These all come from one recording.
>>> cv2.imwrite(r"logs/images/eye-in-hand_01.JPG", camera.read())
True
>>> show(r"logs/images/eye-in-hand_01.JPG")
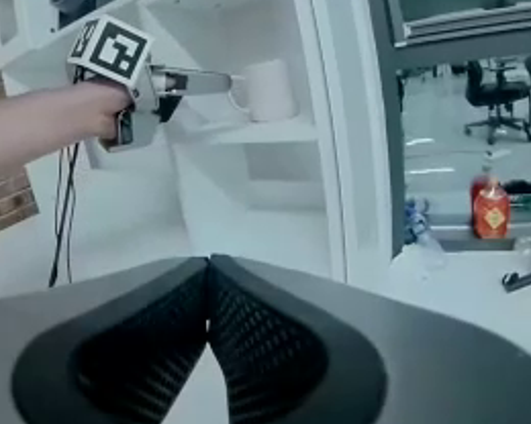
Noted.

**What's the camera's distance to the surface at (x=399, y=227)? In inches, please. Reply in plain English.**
That's 41.4 in.

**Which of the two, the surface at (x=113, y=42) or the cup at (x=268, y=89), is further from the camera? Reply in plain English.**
Looks like the cup at (x=268, y=89).

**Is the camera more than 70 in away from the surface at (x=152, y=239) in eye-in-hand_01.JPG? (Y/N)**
N

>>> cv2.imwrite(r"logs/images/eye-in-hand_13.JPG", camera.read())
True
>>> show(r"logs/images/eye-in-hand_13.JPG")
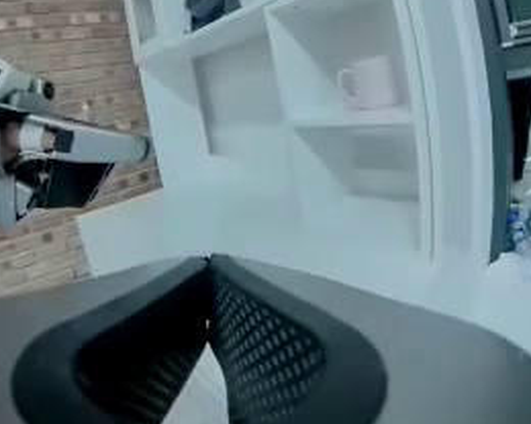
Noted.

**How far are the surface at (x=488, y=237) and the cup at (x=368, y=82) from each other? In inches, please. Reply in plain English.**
It comes to 29.4 in.

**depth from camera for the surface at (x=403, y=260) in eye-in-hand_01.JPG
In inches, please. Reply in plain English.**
The surface at (x=403, y=260) in eye-in-hand_01.JPG sits about 41.7 in away.

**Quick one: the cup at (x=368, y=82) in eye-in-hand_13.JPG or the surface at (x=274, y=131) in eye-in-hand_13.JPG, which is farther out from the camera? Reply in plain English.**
It's the surface at (x=274, y=131) in eye-in-hand_13.JPG.

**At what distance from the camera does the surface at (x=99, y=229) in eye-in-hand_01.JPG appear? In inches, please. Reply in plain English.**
It's roughly 31.1 in from the lens.

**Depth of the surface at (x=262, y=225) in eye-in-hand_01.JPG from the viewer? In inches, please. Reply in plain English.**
Depth: 27.6 in.

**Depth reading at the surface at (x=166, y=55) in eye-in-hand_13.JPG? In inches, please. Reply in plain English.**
Its depth is about 37.2 in.

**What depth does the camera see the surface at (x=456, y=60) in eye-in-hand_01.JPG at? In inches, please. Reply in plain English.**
29.2 in, roughly.

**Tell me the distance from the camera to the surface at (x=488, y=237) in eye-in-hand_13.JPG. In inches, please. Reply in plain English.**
Close to 37.1 in.

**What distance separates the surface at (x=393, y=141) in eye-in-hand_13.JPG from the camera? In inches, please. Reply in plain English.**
About 30.2 in.

